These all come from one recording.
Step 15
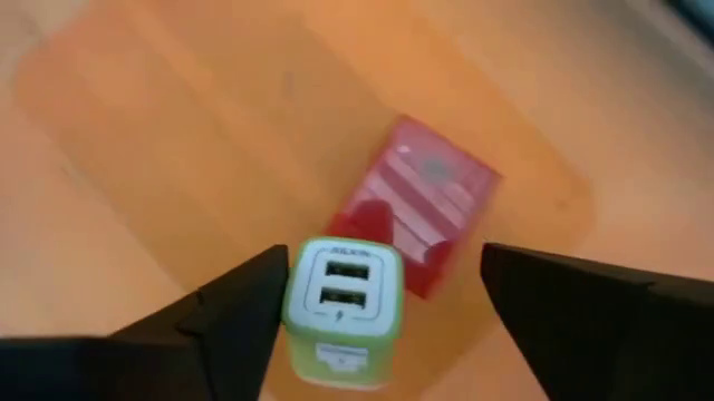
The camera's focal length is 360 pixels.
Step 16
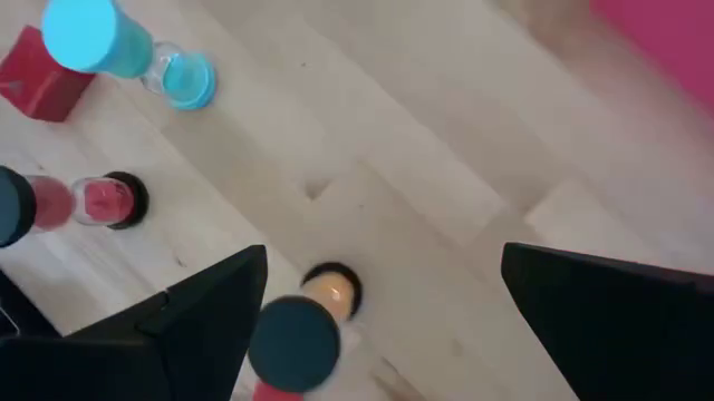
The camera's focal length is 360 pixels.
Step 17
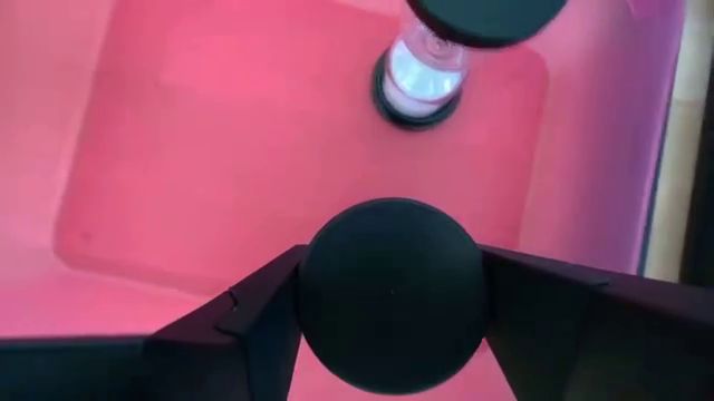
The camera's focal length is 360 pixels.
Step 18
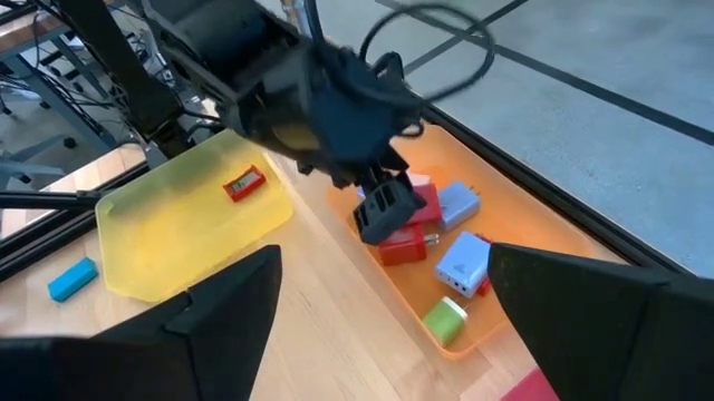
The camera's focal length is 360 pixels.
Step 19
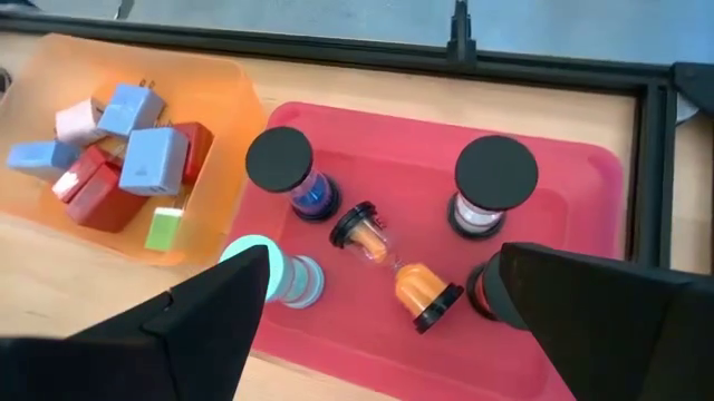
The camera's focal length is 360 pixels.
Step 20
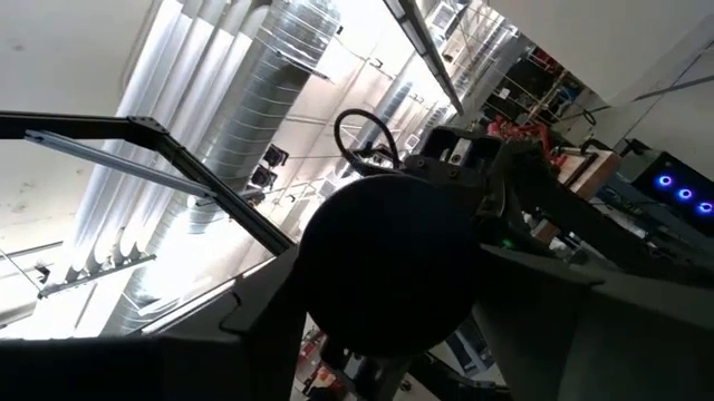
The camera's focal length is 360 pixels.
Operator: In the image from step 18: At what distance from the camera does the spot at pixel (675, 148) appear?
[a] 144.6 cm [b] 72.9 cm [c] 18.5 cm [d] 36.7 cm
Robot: [a] 144.6 cm
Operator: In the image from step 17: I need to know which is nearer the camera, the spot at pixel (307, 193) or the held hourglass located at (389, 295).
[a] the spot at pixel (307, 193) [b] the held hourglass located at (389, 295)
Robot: [b] the held hourglass located at (389, 295)
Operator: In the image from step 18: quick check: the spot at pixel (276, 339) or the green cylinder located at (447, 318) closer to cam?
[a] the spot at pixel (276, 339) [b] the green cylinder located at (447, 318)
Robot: [b] the green cylinder located at (447, 318)
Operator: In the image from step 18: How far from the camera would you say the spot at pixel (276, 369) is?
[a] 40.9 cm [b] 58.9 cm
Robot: [a] 40.9 cm
